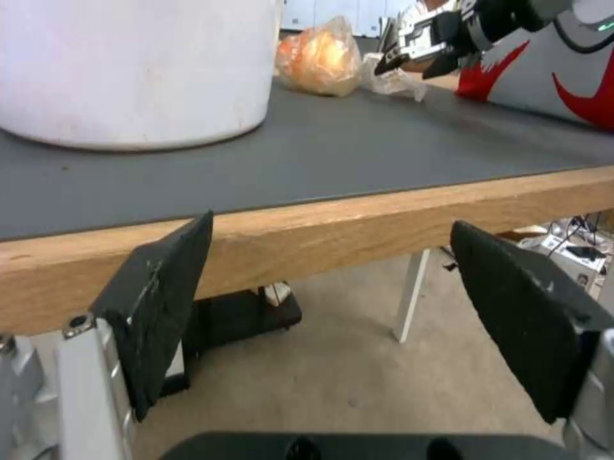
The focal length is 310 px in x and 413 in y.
Query: what is distance of the point at (72,96) to the camera
Give it in centimeters. Return JSON.
Result: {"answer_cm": 16.5}
Query: how far is the point at (161,221) from the point at (370,216) in real life
Give it in centimeters. Return JSON.
Result: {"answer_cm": 10.4}
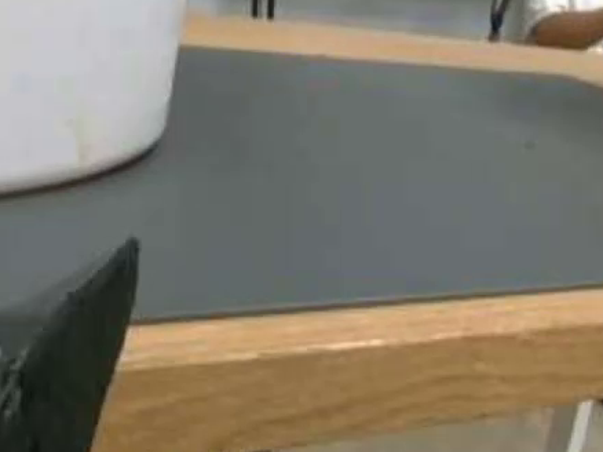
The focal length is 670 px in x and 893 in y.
Query: what is distance of the point at (15,280) to the camera
Give it in centimeters. Return JSON.
Result: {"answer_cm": 18.8}
Query: how far is the point at (226,0) from the point at (244,307) in real life
Give it in centimeters. Return JSON.
Result: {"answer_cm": 295.6}
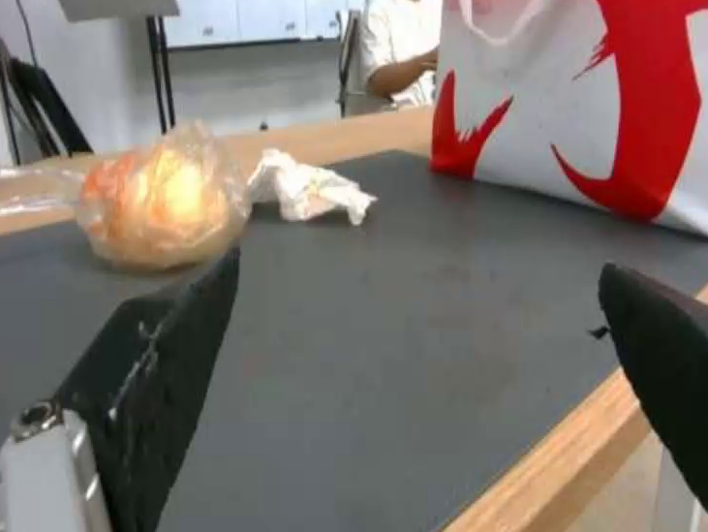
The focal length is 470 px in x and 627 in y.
Query: what is distance of the point at (331,463) to the camera
Give it in centimeters. Return JSON.
Result: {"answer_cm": 18.7}
Query: how far is the point at (707,28) from the point at (153,314) in real life
Give it in centimeters. Return JSON.
Result: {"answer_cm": 37.4}
